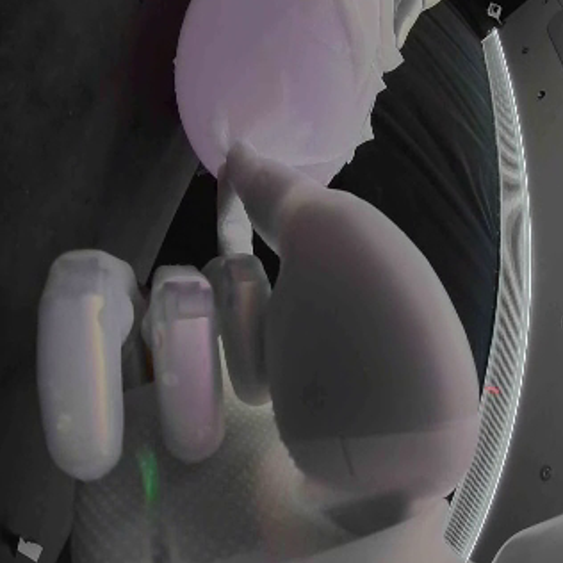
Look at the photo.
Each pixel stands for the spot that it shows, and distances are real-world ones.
The Euclidean distance from pixel (x=458, y=212) to pixel (x=444, y=111) measures 42.1 centimetres.
The distance between the lens and pixel (x=458, y=212) is 92.8 centimetres.
Pixel (x=460, y=118) lies at roughly 95.2 centimetres from the camera.
